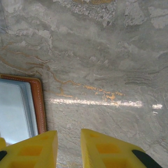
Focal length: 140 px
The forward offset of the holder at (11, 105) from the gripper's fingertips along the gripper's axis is 3 inches.
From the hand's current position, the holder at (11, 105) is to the left.
